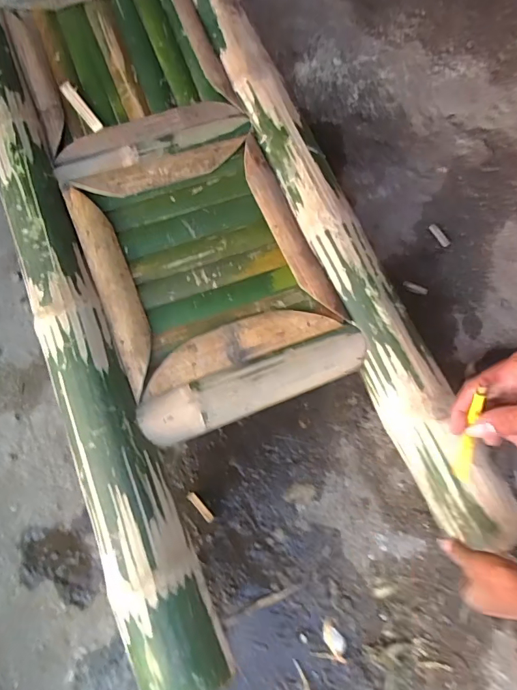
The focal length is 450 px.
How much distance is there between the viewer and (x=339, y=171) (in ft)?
2.777

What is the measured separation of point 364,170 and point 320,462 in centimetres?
53.8

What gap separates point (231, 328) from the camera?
61.7 centimetres

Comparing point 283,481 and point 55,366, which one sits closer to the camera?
point 55,366

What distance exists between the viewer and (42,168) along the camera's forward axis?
674 millimetres

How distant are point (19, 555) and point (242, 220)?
1.989 feet

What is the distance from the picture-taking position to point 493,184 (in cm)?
84.7

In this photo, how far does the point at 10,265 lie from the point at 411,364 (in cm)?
67.9

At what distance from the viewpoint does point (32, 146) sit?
0.690 m

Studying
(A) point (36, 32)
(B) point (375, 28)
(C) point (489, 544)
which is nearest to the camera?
(C) point (489, 544)

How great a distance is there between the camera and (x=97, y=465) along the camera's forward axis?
0.532m

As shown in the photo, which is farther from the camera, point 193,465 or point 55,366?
point 193,465

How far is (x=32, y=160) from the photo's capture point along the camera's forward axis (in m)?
0.672

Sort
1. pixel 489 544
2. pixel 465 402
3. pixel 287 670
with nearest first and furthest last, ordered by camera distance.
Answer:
pixel 465 402
pixel 489 544
pixel 287 670

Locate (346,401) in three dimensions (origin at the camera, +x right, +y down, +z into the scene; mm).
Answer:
(140, 92, 721)

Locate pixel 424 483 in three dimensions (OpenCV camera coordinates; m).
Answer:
(0.223, 0.188, 0.606)

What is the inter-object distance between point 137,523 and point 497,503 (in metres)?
0.444

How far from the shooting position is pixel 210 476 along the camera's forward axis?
0.683 m

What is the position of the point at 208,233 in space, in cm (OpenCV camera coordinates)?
(-7.6, -16.7, 67.8)

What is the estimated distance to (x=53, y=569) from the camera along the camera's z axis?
2.102ft

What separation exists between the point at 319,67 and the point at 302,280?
53.9 cm

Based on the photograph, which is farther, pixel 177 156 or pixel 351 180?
pixel 351 180

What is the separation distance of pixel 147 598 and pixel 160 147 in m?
0.639
